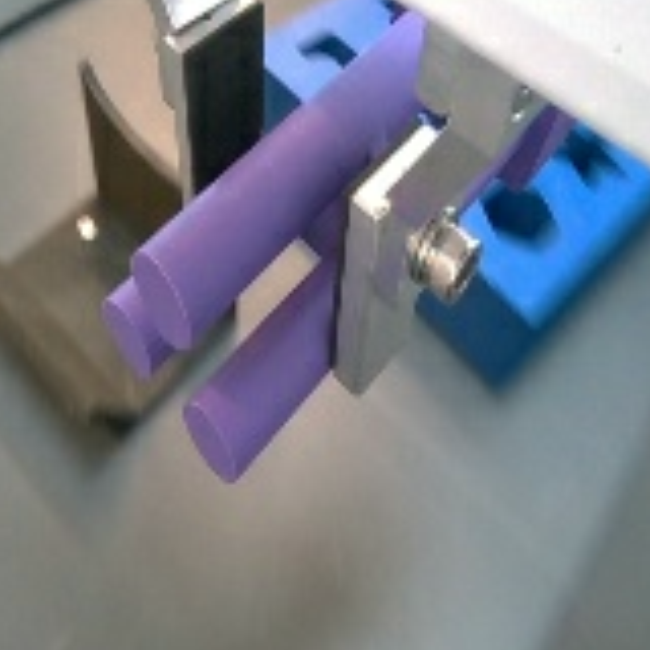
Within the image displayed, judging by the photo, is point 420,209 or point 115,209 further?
point 115,209

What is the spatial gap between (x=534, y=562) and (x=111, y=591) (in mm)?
207

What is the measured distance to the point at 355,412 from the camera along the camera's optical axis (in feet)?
1.157

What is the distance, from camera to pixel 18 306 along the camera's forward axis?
0.323m

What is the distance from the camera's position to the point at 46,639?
0.266 meters

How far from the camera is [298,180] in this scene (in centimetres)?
13.1

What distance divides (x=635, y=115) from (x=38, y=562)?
0.291 metres

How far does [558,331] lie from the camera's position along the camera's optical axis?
1.324ft

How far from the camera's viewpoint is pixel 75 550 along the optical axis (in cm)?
29.0

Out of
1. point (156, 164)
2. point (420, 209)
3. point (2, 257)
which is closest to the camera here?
point (420, 209)

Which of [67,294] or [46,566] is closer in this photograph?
[46,566]

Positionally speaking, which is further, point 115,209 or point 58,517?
point 115,209

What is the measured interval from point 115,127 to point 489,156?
0.973 feet

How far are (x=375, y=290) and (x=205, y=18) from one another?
5.5cm

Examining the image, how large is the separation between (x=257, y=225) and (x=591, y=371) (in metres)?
0.318

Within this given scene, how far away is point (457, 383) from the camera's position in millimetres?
372

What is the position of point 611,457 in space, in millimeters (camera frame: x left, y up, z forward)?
(-156, -55, 360)

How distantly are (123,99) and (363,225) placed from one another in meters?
0.406

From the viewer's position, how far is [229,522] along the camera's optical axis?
30.9 cm

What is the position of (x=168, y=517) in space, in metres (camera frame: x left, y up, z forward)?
(0.078, -0.072, 0.305)

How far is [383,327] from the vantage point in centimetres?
12.7

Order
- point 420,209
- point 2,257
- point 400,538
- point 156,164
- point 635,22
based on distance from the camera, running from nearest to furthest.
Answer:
point 635,22
point 420,209
point 400,538
point 156,164
point 2,257

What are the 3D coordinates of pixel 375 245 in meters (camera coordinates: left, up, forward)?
(-0.008, 0.010, 0.110)
